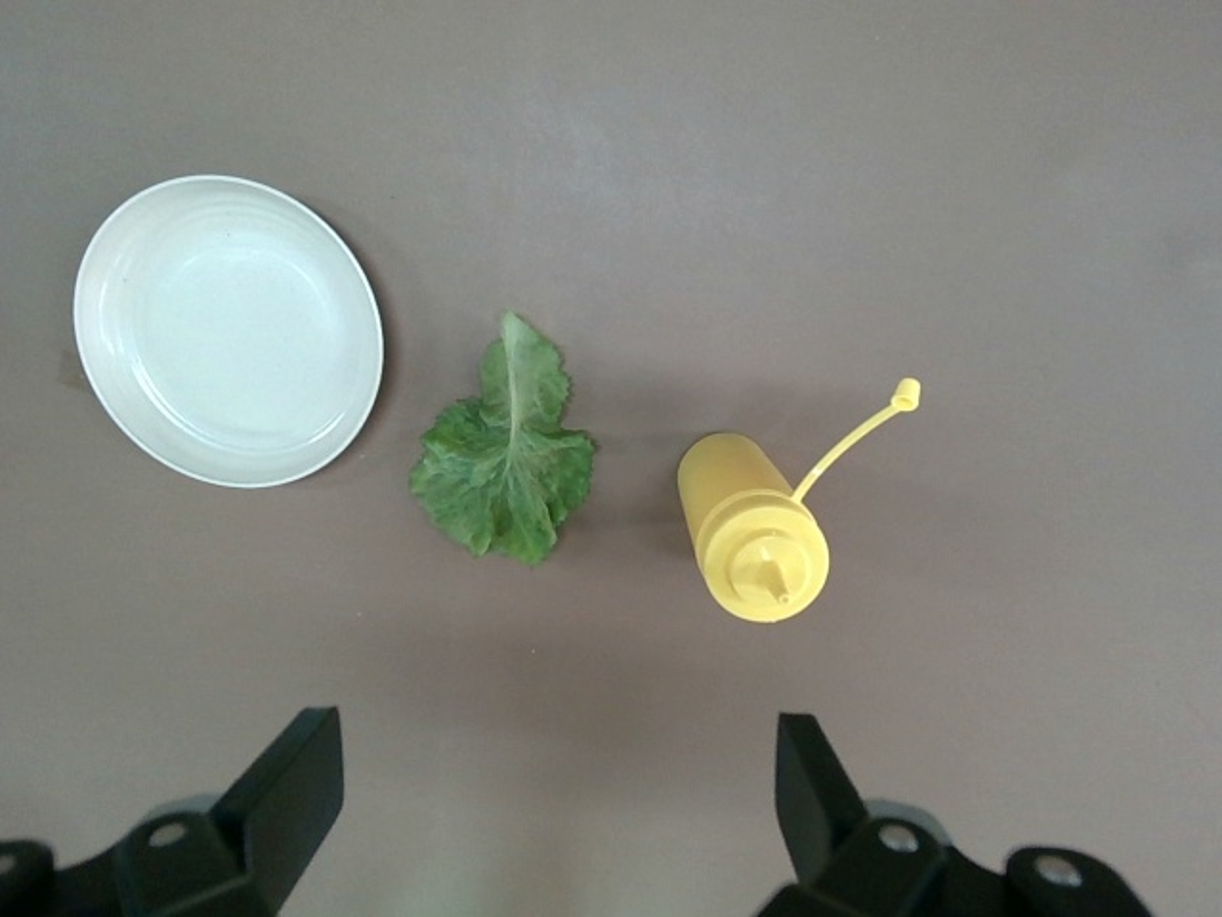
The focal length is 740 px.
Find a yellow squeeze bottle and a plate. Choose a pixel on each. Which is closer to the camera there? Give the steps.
Yellow squeeze bottle: at (757, 539), depth ≈ 34.8 cm
Plate: at (231, 325), depth ≈ 48.9 cm
Depths: 34.8 < 48.9
Answer: yellow squeeze bottle
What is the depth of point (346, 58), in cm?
45.2
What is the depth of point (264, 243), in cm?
47.4
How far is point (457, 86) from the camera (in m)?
0.46
